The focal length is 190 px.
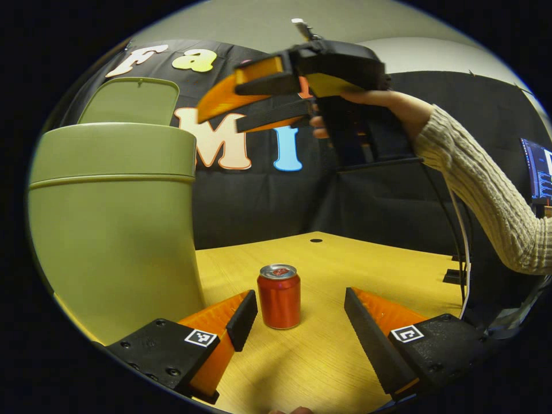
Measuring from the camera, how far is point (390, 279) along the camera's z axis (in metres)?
0.35

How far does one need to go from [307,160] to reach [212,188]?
530mm

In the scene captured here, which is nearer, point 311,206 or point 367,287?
point 367,287

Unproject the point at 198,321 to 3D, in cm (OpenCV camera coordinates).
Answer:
(-4.9, 7.5, 8.2)

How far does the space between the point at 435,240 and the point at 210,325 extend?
0.99m

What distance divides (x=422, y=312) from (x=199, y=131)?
875mm

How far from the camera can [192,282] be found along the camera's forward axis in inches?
5.76

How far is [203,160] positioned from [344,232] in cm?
85.4

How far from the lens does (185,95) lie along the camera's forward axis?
0.55 m

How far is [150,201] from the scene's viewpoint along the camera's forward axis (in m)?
0.11

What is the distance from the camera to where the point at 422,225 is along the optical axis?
2.285 ft

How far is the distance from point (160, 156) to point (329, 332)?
0.999 ft

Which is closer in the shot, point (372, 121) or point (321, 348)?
point (372, 121)

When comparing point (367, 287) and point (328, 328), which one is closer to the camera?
point (328, 328)

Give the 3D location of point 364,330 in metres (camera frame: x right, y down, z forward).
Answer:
(0.049, 0.083, 0.075)

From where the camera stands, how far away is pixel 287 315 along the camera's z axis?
0.688ft

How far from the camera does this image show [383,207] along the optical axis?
0.86 metres

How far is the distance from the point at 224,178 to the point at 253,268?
0.41 metres

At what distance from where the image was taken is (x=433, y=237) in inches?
25.30

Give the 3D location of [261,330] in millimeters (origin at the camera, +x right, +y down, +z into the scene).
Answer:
(-28, 208, 215)

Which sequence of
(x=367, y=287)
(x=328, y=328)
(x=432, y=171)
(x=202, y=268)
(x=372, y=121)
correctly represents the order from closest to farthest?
(x=372, y=121) < (x=328, y=328) < (x=367, y=287) < (x=202, y=268) < (x=432, y=171)

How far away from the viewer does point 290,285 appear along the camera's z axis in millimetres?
205

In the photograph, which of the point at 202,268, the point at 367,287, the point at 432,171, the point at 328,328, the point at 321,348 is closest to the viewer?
the point at 321,348
